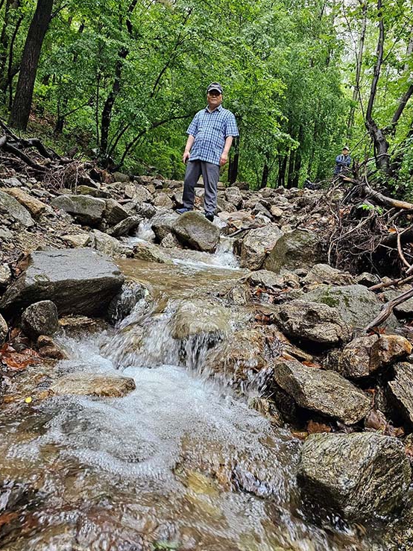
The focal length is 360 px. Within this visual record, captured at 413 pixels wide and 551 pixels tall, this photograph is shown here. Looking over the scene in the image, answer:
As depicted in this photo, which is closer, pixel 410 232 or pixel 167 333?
pixel 167 333

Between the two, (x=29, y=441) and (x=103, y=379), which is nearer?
(x=29, y=441)

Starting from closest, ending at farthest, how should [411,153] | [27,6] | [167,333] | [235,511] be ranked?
[235,511] → [167,333] → [411,153] → [27,6]

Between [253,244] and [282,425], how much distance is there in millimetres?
4323

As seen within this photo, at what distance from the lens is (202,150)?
6715 mm

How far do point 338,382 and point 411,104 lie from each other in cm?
563

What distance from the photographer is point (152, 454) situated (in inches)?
80.8

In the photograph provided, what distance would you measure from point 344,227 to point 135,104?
767 centimetres

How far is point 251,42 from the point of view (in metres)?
12.4

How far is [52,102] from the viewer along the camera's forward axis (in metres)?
12.3

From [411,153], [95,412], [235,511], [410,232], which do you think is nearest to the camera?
[235,511]

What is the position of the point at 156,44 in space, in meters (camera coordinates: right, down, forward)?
(-1.35, -6.19, 9.78)

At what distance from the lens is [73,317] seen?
351 centimetres

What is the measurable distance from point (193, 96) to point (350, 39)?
18.1 ft

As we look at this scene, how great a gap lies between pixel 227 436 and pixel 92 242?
3.80 meters

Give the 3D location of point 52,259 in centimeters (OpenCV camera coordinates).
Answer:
(-152, -15, 359)

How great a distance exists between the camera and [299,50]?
654 inches

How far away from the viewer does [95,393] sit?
8.24 ft

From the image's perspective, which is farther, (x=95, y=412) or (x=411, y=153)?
(x=411, y=153)

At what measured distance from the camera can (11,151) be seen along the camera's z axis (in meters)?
7.21

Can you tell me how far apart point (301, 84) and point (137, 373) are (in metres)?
18.1

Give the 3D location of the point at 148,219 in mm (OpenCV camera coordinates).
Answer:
(-1241, -1200, 7823)

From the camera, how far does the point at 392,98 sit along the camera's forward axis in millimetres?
8839
